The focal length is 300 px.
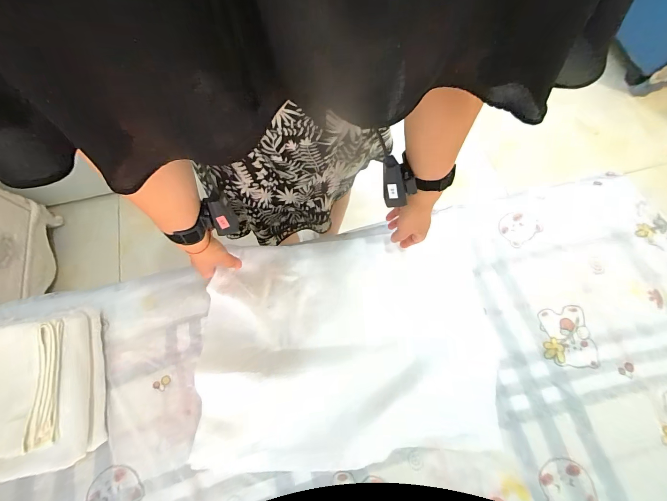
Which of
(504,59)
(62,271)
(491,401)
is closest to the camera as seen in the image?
(504,59)

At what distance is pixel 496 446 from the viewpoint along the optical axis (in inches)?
19.85

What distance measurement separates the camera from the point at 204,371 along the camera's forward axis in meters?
0.53

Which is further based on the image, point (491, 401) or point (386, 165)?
point (491, 401)

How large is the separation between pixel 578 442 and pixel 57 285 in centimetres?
150.1

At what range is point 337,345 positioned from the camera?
55.6cm

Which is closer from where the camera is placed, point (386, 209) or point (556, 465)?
point (556, 465)

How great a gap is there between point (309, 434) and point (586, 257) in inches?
25.64

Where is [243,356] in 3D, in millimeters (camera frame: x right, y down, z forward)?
(-164, 193, 550)

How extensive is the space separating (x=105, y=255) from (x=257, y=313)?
0.90m

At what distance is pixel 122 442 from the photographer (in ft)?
1.63

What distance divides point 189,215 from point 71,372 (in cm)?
33.9

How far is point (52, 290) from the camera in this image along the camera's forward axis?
3.418 feet

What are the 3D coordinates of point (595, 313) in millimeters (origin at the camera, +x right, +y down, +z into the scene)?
(516, 124, 592)

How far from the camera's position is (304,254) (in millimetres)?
629

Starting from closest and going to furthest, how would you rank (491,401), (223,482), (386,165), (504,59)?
(504,59) → (386,165) → (223,482) → (491,401)

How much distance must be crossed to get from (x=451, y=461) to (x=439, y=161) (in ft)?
1.58

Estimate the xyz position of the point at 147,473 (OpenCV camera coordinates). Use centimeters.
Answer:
(-30.1, 36.0, 48.6)

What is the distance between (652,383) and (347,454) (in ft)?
1.83

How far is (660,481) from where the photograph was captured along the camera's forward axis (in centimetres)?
48.4

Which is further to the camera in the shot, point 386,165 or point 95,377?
point 95,377

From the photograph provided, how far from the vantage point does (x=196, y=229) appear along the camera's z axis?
0.43 meters

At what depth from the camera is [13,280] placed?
2.943 feet
